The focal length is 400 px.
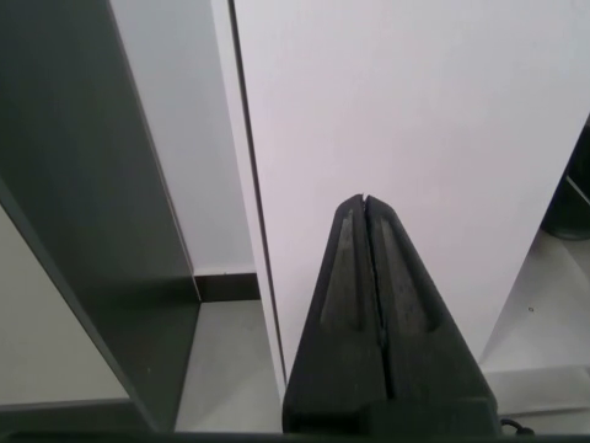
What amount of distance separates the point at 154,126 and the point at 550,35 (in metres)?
0.445

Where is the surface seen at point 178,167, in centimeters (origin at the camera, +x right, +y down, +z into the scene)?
(-15.5, -7.2, 56.3)

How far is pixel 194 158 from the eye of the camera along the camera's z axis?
21.77 inches

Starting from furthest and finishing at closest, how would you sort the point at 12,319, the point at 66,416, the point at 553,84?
1. the point at 66,416
2. the point at 12,319
3. the point at 553,84

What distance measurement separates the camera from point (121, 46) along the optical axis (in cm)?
45.7

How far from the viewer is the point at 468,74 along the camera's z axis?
228 mm

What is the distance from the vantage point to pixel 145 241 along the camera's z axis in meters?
0.504

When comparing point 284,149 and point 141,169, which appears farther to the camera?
point 141,169

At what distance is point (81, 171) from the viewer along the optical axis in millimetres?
372

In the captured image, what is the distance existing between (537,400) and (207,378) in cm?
47.0

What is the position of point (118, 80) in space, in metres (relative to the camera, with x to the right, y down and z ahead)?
(-0.187, -0.151, 0.451)

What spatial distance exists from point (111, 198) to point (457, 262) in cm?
34.2

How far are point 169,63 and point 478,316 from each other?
0.435 metres

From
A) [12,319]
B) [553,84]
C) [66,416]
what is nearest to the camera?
[553,84]

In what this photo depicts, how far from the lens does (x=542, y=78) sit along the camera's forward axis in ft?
0.754

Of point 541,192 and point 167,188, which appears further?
point 167,188

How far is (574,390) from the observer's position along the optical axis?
51.8 centimetres

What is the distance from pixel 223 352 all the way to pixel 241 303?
9.4 centimetres

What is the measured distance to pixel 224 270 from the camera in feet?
2.256

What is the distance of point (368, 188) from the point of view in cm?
27.8

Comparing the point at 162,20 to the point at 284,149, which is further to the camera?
the point at 162,20

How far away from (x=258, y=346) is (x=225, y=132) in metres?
0.333

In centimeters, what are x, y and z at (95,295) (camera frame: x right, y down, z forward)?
(-18.1, 6.8, 38.5)
